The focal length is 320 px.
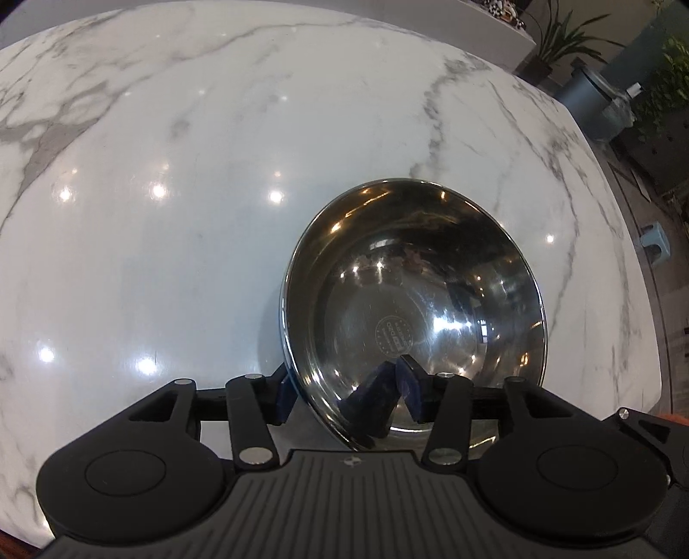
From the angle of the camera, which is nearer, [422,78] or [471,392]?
[471,392]

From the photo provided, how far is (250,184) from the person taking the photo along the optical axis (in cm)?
19.1

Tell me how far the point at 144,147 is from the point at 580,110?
1.890 m

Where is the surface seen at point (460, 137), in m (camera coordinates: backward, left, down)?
(-0.278, -0.108, -0.146)

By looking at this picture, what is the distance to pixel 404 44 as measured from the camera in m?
0.322

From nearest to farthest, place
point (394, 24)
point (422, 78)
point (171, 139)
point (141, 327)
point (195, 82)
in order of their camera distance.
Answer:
point (141, 327)
point (171, 139)
point (195, 82)
point (422, 78)
point (394, 24)

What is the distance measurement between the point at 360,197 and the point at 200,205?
101mm

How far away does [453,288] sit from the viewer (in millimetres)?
172

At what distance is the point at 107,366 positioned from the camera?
131 mm

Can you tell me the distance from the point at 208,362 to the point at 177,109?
18.9cm

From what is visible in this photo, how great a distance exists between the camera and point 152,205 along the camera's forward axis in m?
0.166

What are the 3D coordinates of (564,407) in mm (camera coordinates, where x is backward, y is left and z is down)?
(-69, -59, 33)

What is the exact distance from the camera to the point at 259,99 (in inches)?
8.57

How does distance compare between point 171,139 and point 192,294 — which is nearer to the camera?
point 192,294

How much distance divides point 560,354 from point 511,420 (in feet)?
0.719

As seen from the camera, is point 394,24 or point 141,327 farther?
point 394,24

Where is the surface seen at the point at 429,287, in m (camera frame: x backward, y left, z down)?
(-0.171, -0.043, 0.001)

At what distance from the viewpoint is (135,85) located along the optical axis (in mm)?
187

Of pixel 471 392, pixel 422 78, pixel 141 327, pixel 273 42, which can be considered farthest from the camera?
pixel 422 78

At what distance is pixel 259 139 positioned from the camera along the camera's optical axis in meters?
0.204

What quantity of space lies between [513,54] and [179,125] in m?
1.585

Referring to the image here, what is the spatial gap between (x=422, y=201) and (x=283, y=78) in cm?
18.4

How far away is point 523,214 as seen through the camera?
271 millimetres
